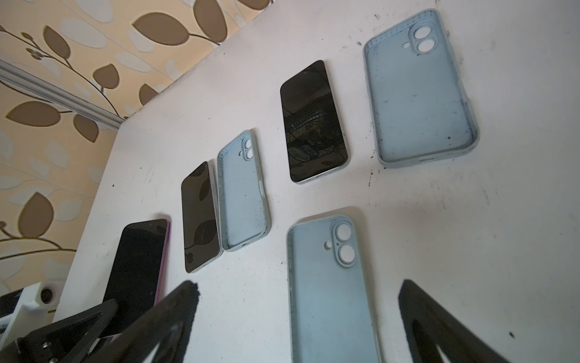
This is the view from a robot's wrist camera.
Input: Forward distance along the gripper's axis, fingertips to the phone at pixel <315, 140>?
Output: 0.163 m
Input: You're trying to reach the phone at pixel <315, 140>. Move left or right?
Output: right
Input: Alignment to the light-blue case at pixel <331, 320>, two components please: lateral and vertical.
Output: right: 0.030 m and down: 0.093 m
Input: How far in front of the tool tip does the light-blue case at pixel <331, 320> sit along the tool axis, ignoring sideways offset?
Output: 0.041 m
